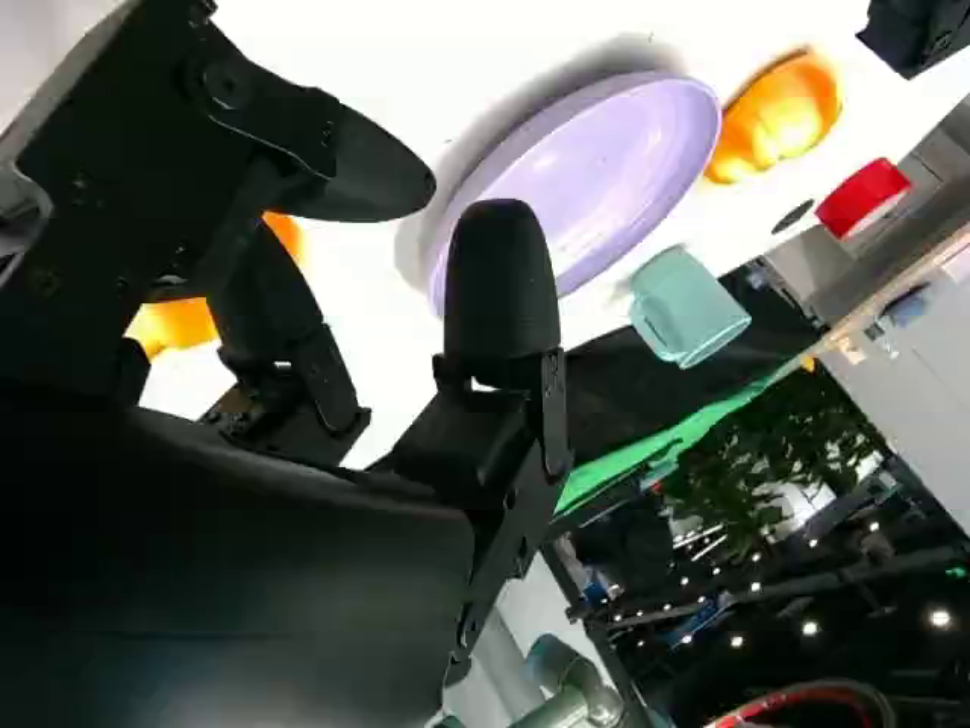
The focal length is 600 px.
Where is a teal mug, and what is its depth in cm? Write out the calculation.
Location: (690, 311)
Edges: (645, 343), (715, 277)
Size in the image = √((715 − 645)² + (343 − 277)²) = 96 px
Real size ≈ 8.5 cm
Distance from the camera = focal length × real size ÷ size in the image = 600 × 8.5 ÷ 96 = 53.1 cm
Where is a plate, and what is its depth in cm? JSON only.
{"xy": [607, 152], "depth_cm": 33.1}
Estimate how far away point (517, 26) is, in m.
0.223
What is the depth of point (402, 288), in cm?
33.7
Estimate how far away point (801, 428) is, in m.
3.354
